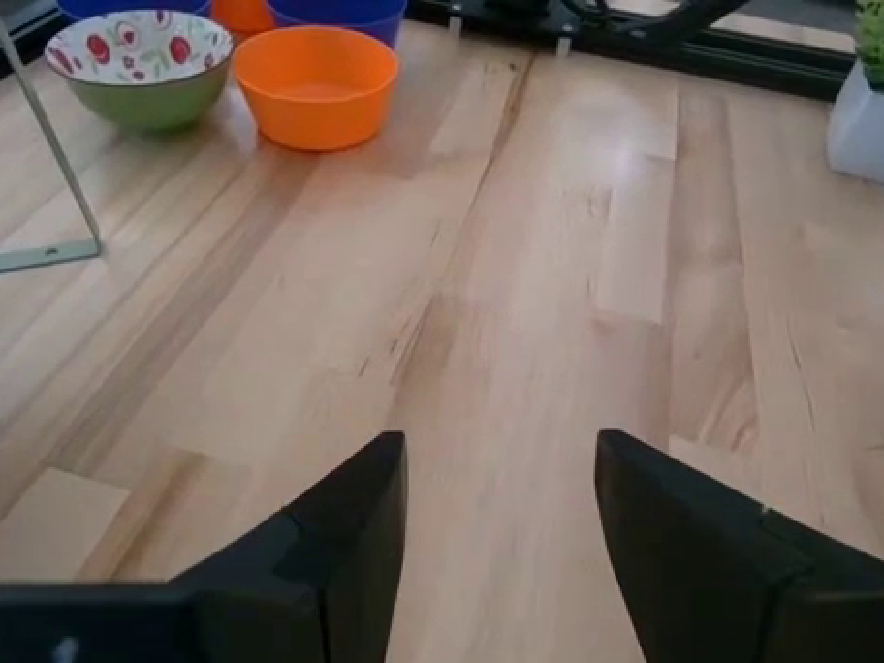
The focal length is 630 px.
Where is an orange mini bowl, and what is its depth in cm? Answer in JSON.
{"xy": [316, 70], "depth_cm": 50.8}
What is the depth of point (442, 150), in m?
0.482
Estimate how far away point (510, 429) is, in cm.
31.7
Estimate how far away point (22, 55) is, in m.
0.518
